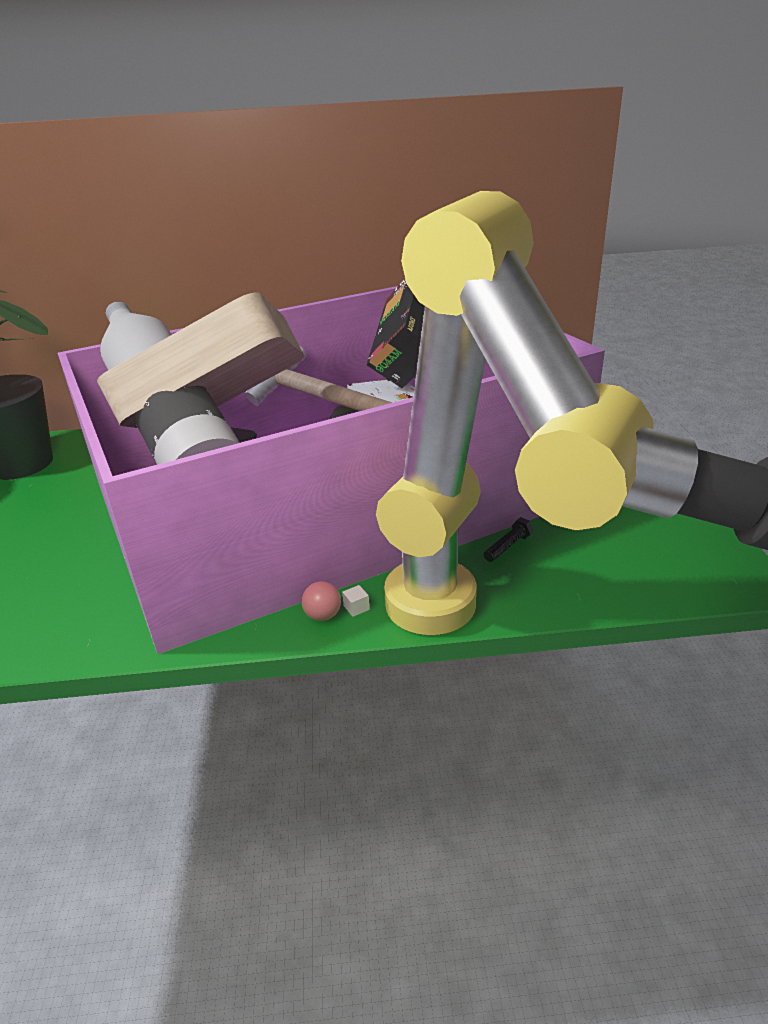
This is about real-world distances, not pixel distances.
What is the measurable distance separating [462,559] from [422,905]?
0.843 m

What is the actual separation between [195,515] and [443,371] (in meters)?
0.291

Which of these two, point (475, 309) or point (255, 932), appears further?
point (255, 932)

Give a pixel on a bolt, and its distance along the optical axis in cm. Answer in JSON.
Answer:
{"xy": [509, 539], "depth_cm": 88.5}

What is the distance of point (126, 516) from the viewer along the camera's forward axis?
2.212 ft

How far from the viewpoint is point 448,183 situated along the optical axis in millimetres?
1237

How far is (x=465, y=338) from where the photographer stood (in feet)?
1.939

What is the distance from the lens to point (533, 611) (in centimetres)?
79.9

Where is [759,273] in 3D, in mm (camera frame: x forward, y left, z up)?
(4706, -2528, 1605)

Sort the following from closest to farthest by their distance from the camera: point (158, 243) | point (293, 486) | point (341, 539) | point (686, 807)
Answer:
point (293, 486), point (341, 539), point (158, 243), point (686, 807)

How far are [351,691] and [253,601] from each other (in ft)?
3.544

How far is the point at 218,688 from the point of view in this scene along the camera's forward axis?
1842 mm

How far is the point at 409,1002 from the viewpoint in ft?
3.992

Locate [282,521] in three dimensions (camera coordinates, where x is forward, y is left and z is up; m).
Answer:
(0.762, 0.111, -0.010)

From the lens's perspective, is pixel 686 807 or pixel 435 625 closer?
pixel 435 625

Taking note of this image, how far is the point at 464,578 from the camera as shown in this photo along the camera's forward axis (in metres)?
0.799

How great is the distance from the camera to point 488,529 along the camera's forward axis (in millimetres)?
921

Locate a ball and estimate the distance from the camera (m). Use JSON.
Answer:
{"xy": [321, 601], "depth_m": 0.775}

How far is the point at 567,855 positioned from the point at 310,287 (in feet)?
4.058
